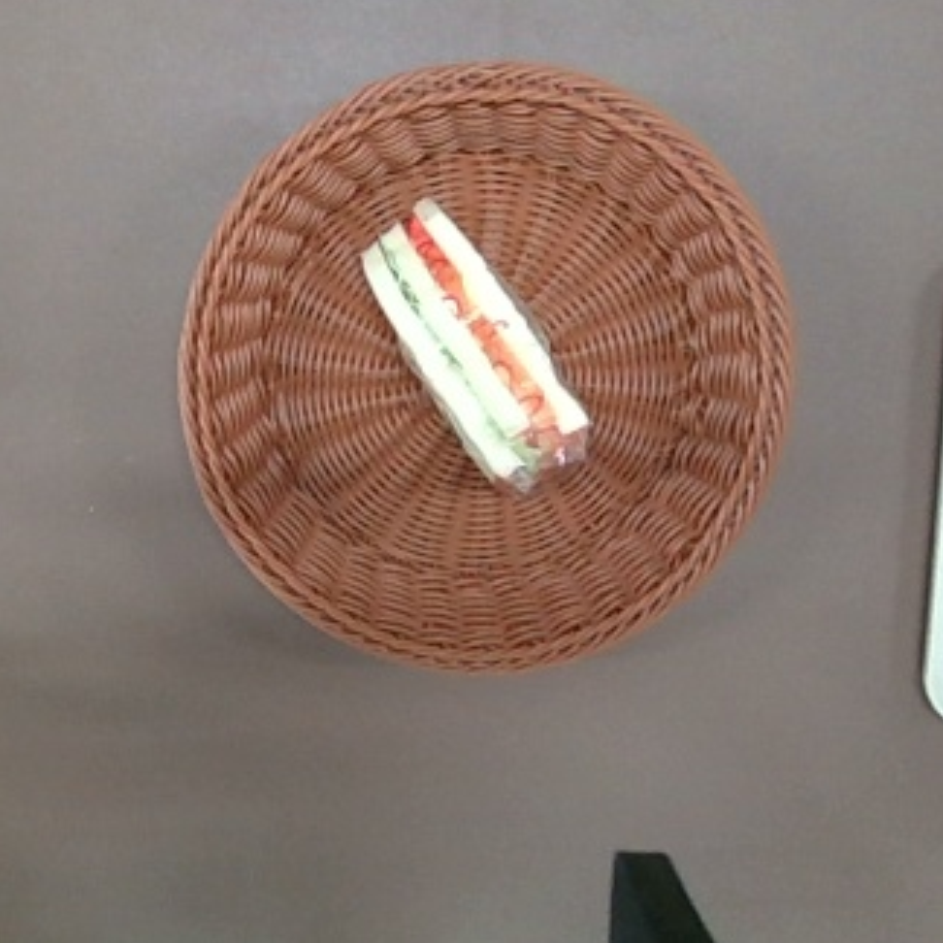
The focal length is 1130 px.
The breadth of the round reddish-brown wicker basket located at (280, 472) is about 29.3 cm.
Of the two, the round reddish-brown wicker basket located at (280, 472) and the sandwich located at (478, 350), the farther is the round reddish-brown wicker basket.
